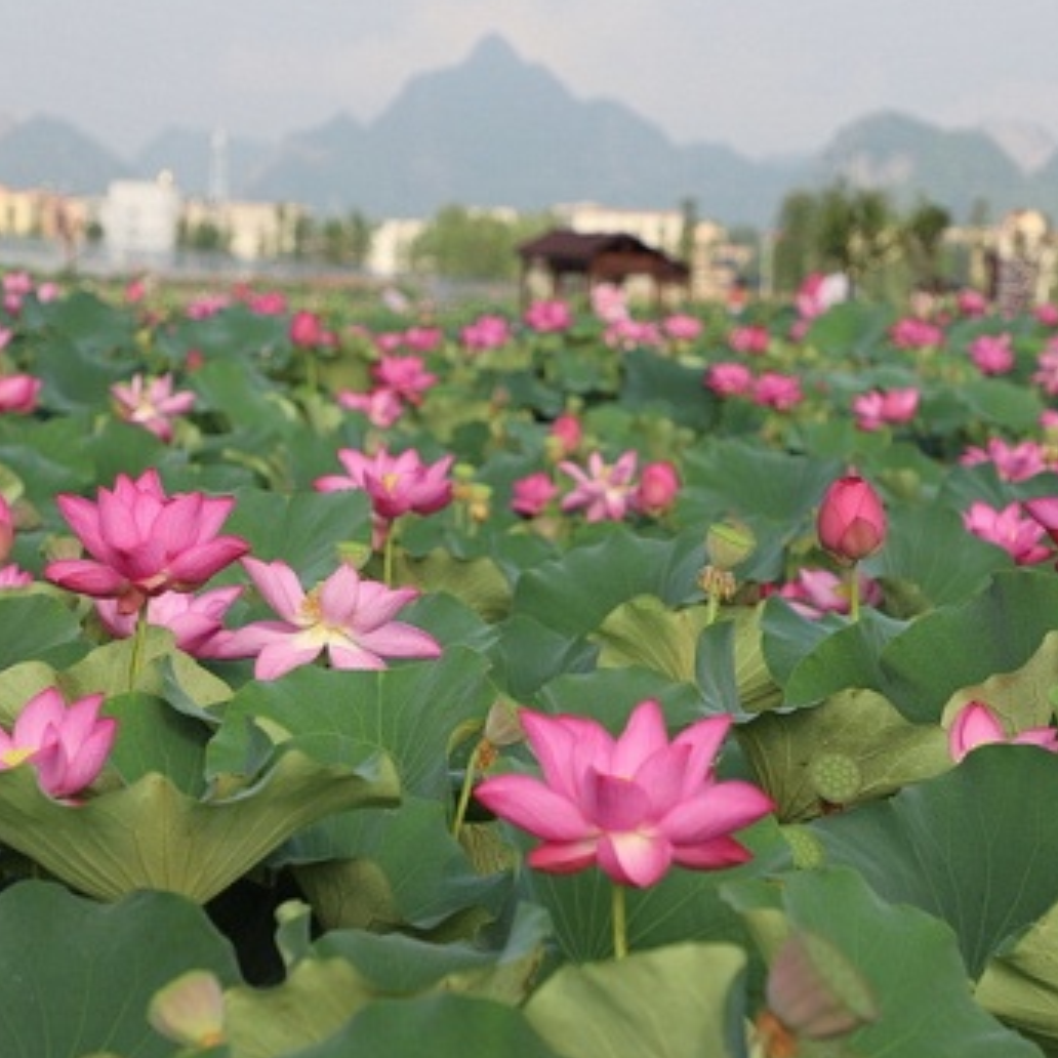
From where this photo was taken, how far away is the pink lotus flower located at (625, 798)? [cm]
About 203.1 centimeters from the camera.
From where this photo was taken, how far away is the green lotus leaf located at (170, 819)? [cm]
About 225.2 centimeters from the camera.
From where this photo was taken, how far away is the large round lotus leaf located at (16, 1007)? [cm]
About 219.6 centimeters from the camera.
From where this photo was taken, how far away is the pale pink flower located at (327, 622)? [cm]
About 287.5 centimeters from the camera.
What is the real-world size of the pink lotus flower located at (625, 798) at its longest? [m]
0.206 meters, roughly.
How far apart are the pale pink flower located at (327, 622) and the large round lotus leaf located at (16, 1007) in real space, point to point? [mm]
Somewhere around 754 millimeters.
